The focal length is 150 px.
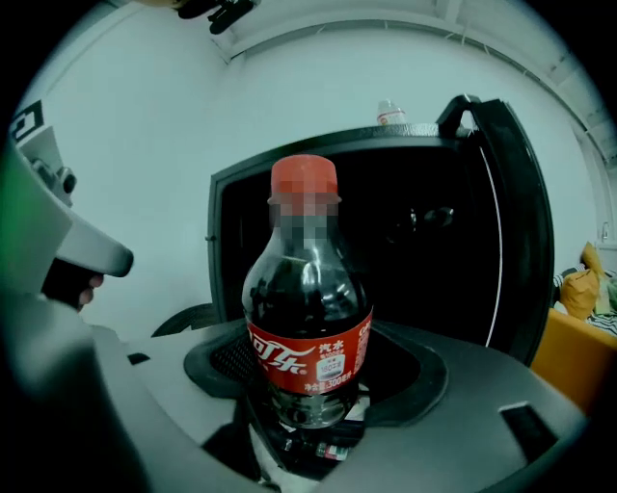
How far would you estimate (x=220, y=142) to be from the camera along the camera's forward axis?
68.4 cm

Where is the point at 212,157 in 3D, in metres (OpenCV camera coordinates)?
(-0.578, -0.528, 0.686)

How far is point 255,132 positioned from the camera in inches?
24.82

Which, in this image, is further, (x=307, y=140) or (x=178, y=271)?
(x=178, y=271)

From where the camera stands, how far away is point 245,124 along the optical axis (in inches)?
25.53

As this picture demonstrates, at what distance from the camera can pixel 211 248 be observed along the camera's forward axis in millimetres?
200

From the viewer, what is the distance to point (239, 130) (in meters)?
0.656

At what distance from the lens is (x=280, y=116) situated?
0.597 m

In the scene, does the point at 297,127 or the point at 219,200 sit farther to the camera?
the point at 297,127

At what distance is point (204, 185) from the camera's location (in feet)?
2.222

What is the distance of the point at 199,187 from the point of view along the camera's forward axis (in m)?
0.662

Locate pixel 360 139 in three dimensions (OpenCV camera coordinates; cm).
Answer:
(5.4, -11.7, 13.3)

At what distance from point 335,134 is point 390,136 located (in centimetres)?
6.1

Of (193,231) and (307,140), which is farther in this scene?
(193,231)

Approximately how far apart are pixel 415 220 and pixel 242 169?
250mm

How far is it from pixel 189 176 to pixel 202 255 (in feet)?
1.480

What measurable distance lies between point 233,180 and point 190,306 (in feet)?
2.717
